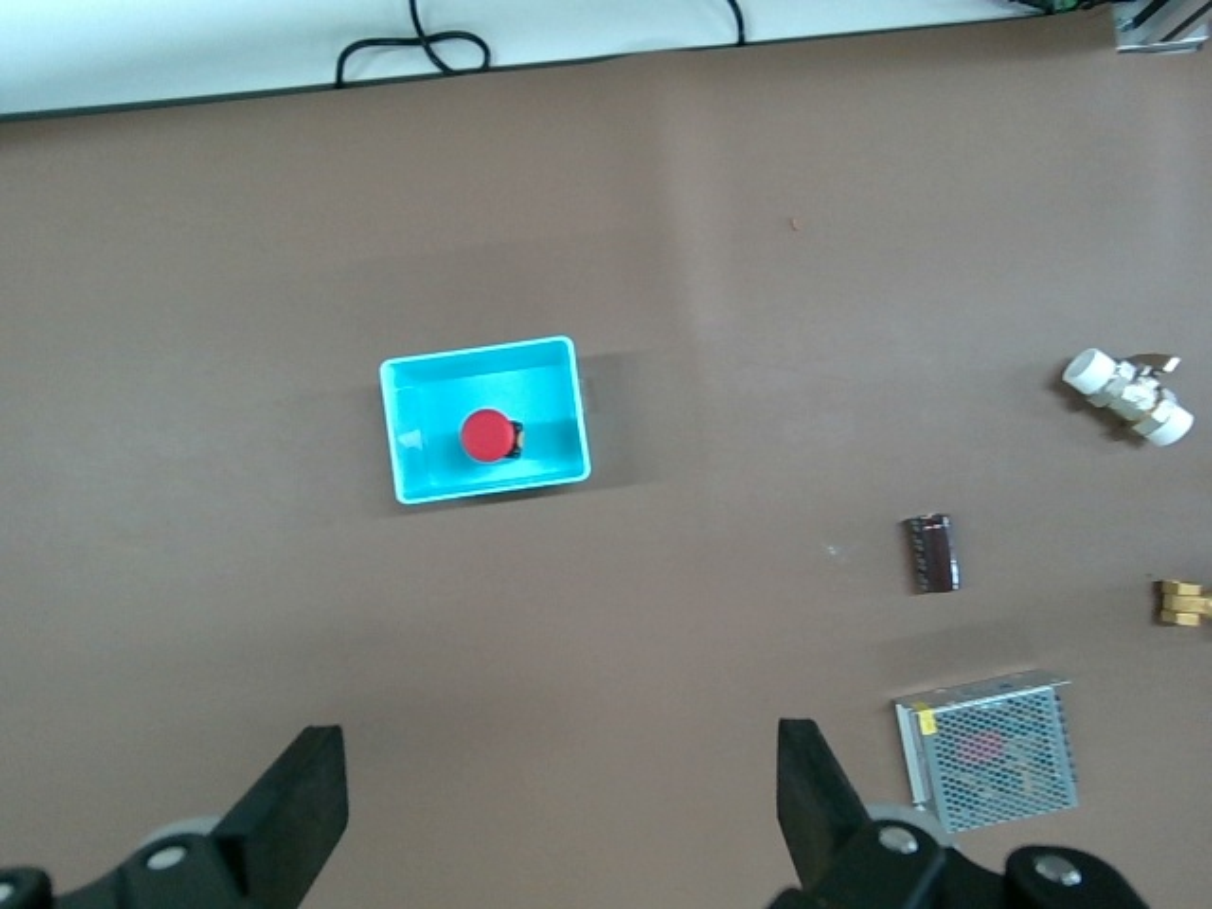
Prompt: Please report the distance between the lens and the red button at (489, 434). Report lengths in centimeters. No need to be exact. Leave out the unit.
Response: 53

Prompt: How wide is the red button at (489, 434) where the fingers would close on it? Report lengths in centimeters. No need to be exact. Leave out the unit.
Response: 4

